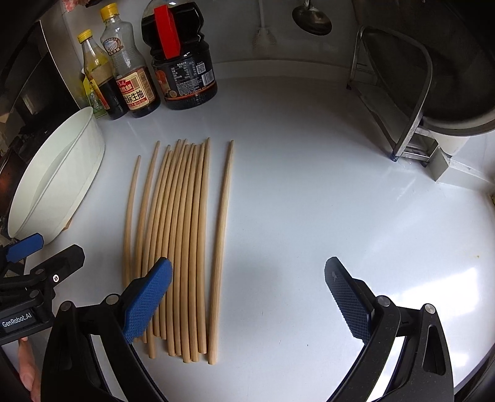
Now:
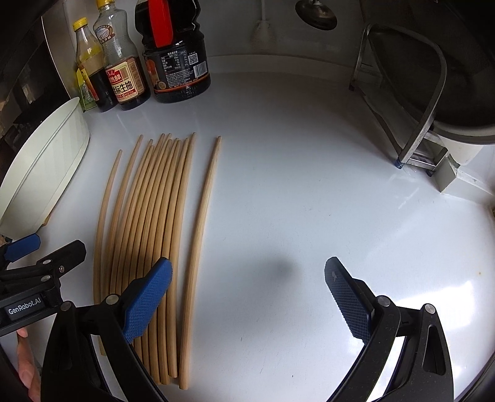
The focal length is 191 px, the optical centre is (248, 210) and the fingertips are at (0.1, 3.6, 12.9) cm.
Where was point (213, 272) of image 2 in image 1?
[235, 267]
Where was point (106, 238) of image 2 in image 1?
[134, 238]
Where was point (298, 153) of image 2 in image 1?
[302, 153]
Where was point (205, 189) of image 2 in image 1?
[224, 189]
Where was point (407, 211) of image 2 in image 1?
[403, 201]
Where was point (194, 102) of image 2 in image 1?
[203, 108]
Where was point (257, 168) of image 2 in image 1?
[267, 169]
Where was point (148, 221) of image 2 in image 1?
[174, 221]
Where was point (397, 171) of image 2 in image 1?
[393, 164]
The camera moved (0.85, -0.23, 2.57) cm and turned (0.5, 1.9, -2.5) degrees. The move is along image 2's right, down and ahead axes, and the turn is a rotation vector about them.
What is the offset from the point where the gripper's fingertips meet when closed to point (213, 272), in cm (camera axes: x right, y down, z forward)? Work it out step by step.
Same point in image 1: (235, 267)
Lens distortion: too large to triangulate
Depth by eye ≈ 13.3 cm
Right of the camera ≈ -2.6 cm
Down from the camera ≈ 4.5 cm
Offset = (right, down, depth) - fingertips = (-2.6, 4.5, 13.3) - (0.1, 3.6, 12.9) = (-2.7, 0.9, 0.4) cm
Between the fingers? maybe
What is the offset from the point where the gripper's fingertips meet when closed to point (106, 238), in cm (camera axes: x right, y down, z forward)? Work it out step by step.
Same point in image 1: (134, 238)
Lens distortion: too large to triangulate
Depth by eye ≈ 14.8 cm
Right of the camera ≈ -14.0 cm
Down from the camera ≈ 2.8 cm
Offset = (right, down, depth) - fingertips = (-14.0, 2.8, 14.8) - (0.1, 3.6, 12.9) = (-14.1, -0.8, 1.9) cm
Between the fingers? no
